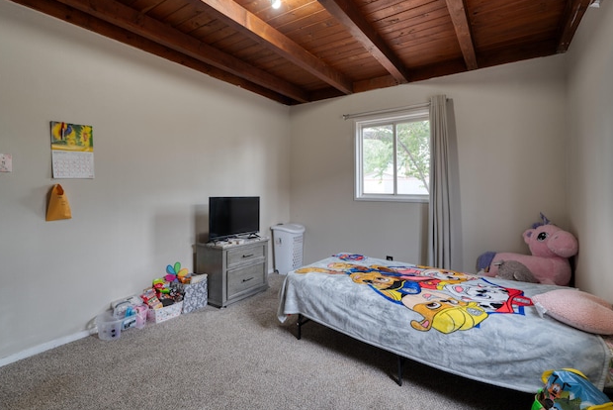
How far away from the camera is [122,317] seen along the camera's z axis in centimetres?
247

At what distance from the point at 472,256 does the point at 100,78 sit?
4022 millimetres

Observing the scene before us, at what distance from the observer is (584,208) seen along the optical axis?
85.6 inches

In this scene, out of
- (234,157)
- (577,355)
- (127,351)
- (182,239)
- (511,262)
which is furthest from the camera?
(234,157)

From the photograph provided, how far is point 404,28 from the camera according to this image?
2599mm

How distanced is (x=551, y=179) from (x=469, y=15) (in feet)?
5.61

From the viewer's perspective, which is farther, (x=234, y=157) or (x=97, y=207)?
(x=234, y=157)

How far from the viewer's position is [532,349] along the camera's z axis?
1431mm

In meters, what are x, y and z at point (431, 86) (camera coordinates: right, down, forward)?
(1.46, -1.38, 3.38)

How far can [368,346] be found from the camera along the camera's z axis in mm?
2298

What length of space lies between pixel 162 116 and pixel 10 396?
2.42 metres

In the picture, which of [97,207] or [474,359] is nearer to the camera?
[474,359]

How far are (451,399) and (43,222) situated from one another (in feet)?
10.1

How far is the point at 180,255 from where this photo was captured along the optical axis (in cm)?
313

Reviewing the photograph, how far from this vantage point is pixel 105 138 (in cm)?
250

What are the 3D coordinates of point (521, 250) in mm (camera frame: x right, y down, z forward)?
(2173, 456, 2939)

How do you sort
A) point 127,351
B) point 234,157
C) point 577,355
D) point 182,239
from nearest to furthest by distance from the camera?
point 577,355, point 127,351, point 182,239, point 234,157

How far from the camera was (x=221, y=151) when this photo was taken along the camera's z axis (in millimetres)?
3559

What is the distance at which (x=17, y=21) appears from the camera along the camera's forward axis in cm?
204

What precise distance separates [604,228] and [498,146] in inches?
58.6

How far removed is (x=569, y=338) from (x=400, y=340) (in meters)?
0.81

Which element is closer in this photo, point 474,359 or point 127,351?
point 474,359

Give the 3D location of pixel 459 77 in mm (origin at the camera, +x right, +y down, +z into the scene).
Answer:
(1689, -1406, 3218)
